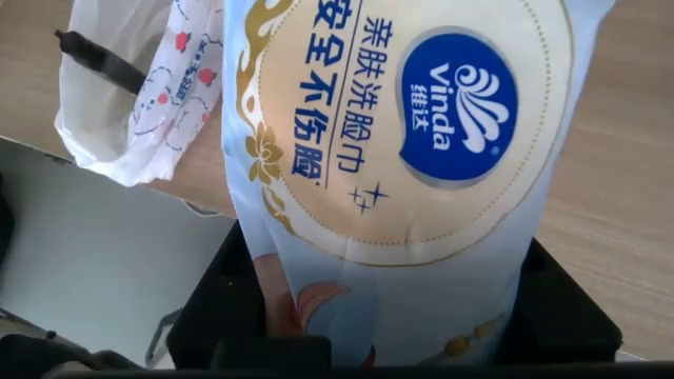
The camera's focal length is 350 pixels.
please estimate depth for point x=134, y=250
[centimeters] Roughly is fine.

124

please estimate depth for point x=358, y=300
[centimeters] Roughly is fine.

7

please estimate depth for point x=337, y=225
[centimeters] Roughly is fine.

7

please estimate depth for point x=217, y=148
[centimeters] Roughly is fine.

53

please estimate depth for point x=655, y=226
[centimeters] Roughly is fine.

42

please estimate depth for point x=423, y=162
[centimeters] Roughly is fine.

6

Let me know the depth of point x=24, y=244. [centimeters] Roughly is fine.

130

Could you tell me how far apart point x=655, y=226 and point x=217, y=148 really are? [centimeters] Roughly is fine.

60

